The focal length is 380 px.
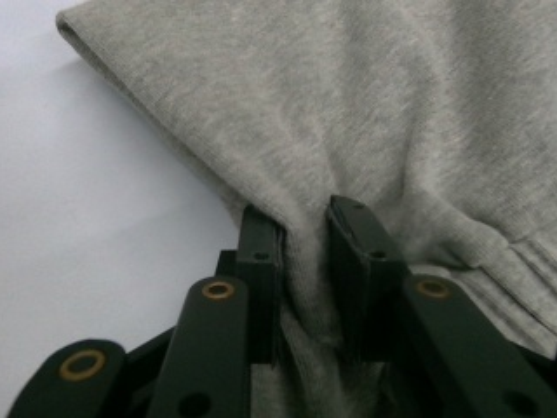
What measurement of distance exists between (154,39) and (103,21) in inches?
0.52

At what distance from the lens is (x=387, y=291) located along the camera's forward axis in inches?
2.74

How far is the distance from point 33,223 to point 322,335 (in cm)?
8.6

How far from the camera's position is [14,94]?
0.116m

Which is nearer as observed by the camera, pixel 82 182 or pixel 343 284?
pixel 343 284

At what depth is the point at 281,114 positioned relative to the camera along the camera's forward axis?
8.8 centimetres

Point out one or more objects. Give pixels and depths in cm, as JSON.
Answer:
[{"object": "grey cloth", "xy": [305, 253], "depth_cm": 7.9}]

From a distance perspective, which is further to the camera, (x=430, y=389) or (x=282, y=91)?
(x=282, y=91)

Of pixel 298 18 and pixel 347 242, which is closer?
pixel 347 242

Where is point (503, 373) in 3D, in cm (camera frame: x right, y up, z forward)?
(3.0, -2.2, 5.1)

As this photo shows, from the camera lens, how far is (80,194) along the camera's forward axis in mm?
110

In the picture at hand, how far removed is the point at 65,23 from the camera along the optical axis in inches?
3.59

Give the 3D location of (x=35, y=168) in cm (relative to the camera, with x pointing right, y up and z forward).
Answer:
(-7.3, 1.2, 11.0)

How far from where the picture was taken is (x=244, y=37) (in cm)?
9.5

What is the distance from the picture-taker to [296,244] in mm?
78

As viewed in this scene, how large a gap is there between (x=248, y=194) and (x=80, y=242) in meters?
0.058

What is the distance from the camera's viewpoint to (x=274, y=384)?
0.080 meters

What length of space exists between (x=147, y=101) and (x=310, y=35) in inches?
1.78
